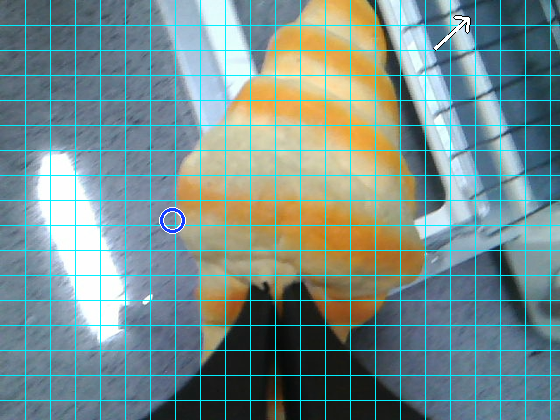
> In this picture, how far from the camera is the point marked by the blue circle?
26.2 centimeters.
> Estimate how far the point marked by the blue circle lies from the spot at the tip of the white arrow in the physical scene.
23.3 centimeters.
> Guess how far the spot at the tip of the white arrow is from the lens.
28.7 centimeters.
